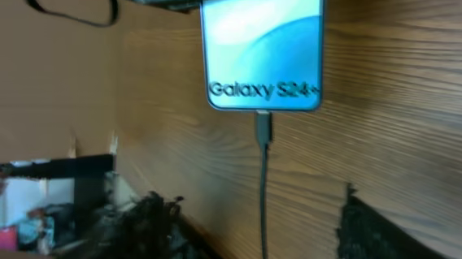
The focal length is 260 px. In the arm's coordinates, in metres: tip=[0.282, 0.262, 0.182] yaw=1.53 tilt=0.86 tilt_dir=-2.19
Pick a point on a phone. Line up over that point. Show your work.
Phone: pixel (263, 28)
Where the gripper would land: (410, 152)
Error right in the image: about -0.042 m
Error up in the image: about 0.084 m
Image right, in the arm's axes = (cos(yaw), sin(yaw)) = (cos(1.53), sin(1.53)) = (0.041, 0.999)
Image up, in the arm's axes = (-sin(yaw), cos(yaw)) = (-0.999, 0.041)
Move = error right * image right + error up * image up = -0.042 * (0.041, 0.999) + 0.084 * (-0.999, 0.041) = (-0.086, -0.039) m
Target = tip + move = (0.282, 0.262) + (-0.086, -0.039) = (0.196, 0.223) m
Length of the move = sqrt((-0.086)^2 + (-0.039)^2) = 0.094 m
Lined up before moving (within 0.02 m)? 0.094 >= 0.02, so no
